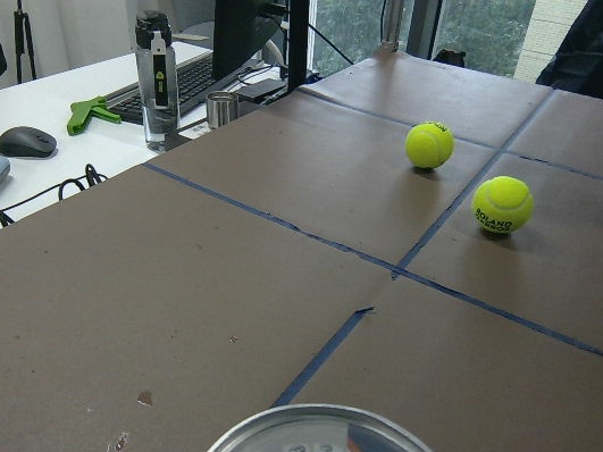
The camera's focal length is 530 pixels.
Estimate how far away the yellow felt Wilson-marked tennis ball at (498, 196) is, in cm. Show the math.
Real size ≈ 6.4 cm
Edges: (491, 179), (513, 229)
Size in the image = √((513 - 491)² + (229 - 179)²) = 55 px
Distance = focal length × real size / size in the image = 530 × 6.4 / 55 = 61.7 cm
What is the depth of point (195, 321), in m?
0.50
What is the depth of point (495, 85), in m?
1.10
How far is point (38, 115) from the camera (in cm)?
111.6
